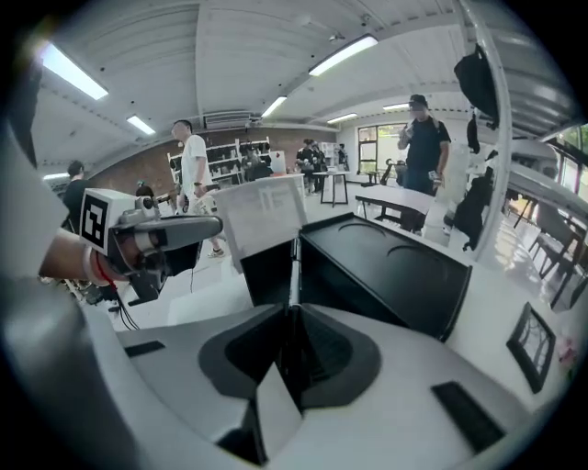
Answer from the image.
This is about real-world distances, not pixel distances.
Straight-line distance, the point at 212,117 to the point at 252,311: 4833 millimetres.
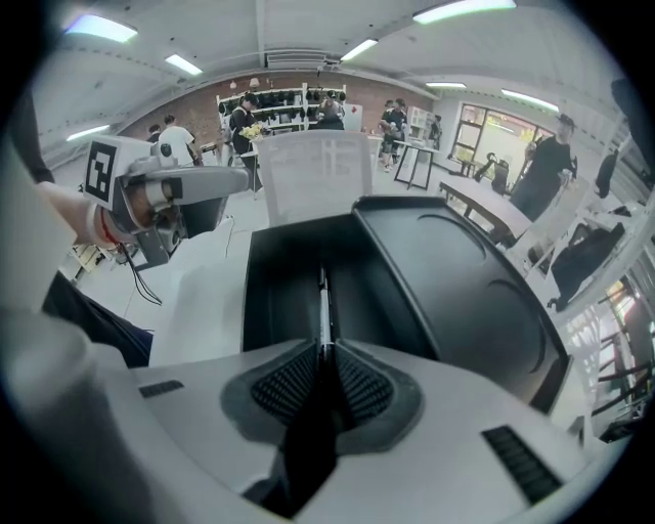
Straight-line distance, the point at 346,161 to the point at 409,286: 654 millimetres.
